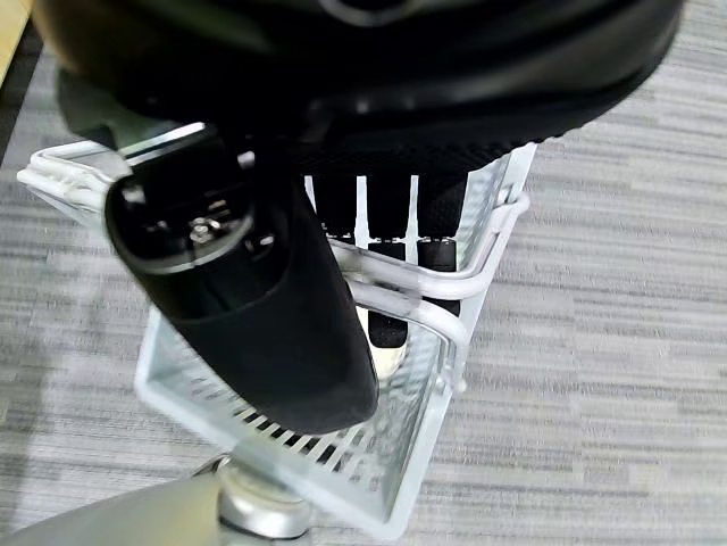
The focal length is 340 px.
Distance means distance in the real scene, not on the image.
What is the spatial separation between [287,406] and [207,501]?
165 millimetres

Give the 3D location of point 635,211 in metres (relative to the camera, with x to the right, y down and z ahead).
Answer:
(0.559, -0.150, 0.707)

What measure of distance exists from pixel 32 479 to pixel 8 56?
76.2cm

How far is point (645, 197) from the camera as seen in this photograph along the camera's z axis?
0.715 m

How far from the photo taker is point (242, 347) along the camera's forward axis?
0.066 metres

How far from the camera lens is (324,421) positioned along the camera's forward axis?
0.093 meters

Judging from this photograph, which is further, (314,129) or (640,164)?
(640,164)

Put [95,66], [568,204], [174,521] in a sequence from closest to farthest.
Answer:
[95,66] < [174,521] < [568,204]

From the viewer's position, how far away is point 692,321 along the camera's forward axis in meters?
0.656

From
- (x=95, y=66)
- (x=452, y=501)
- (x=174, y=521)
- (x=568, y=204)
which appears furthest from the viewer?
(x=568, y=204)

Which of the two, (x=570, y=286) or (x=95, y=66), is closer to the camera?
(x=95, y=66)

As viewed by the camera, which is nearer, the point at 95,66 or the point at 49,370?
the point at 95,66

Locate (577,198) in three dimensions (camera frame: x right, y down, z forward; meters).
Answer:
(0.440, -0.175, 0.708)

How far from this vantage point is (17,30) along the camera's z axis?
64.2 centimetres

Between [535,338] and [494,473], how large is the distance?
0.245 meters

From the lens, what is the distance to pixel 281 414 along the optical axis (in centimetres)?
8.5

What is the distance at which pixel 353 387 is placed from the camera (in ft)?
0.288

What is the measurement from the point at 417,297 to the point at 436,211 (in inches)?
1.23

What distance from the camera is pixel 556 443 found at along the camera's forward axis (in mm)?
596

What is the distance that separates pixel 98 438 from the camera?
571 mm

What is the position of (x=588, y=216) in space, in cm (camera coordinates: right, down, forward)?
(45.8, -13.6, 69.9)

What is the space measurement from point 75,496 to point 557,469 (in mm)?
793

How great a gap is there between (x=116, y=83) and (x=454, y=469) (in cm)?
65.8
